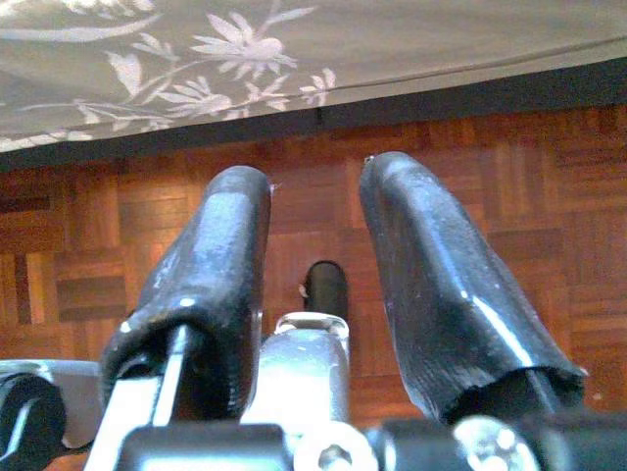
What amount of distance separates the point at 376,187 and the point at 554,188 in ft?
2.34

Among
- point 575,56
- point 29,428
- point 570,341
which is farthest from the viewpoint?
point 570,341

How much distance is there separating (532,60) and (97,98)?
18.46 inches

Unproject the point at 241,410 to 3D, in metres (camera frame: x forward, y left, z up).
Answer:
(0.073, 0.013, -0.034)

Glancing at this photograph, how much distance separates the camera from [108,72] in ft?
1.24

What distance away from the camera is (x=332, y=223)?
27.15 inches

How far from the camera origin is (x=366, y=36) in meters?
0.36

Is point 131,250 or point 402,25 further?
point 131,250

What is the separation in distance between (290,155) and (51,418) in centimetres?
51.3

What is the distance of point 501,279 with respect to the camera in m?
0.06

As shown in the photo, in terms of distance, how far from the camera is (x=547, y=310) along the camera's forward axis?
0.67m

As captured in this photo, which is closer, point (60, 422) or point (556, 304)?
point (60, 422)

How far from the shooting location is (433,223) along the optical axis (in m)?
0.07

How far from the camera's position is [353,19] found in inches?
13.34

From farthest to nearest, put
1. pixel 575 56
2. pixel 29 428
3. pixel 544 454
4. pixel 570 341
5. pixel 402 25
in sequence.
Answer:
pixel 570 341
pixel 575 56
pixel 402 25
pixel 29 428
pixel 544 454

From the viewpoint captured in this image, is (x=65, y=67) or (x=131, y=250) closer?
(x=65, y=67)

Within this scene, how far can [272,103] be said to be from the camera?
46.3 cm

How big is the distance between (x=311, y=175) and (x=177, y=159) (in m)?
0.24

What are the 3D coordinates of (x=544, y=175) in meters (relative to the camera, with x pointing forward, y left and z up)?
(0.671, -0.405, 0.094)

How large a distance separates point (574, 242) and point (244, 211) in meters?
0.76

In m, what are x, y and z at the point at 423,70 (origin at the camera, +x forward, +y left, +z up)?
(0.412, -0.120, 0.168)

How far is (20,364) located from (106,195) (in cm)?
47.6

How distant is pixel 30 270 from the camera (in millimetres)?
724
